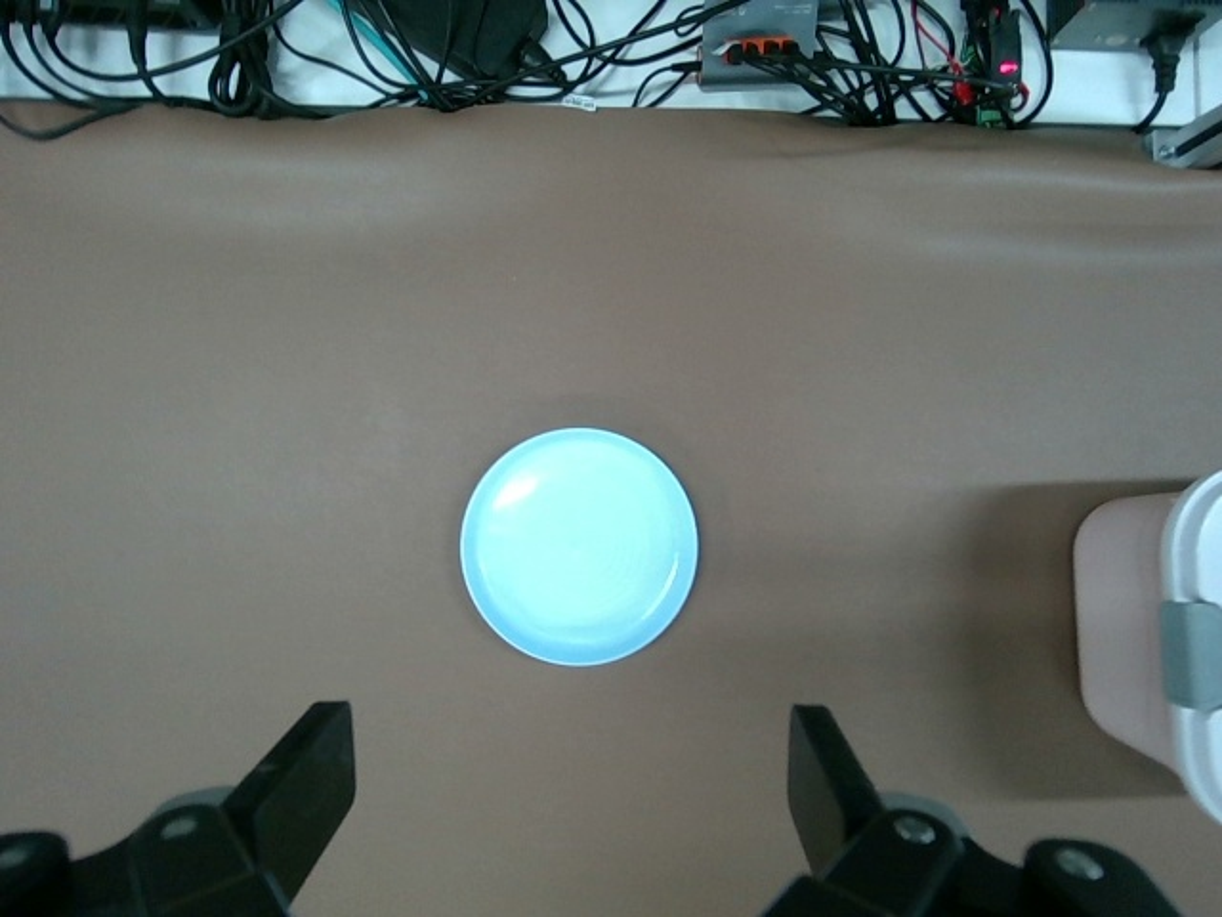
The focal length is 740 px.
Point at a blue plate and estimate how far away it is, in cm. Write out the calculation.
Position in the image: (579, 524)
Edges: (579, 428), (579, 665)
Apparent size = 665 − 428 = 237 px
Physical size ≈ 18.7 cm
Depth = focal length × physical size / apparent size = 740 × 18.7 / 237 = 58.4 cm
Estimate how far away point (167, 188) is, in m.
0.609
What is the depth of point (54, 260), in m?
0.603
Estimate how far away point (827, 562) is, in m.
0.606
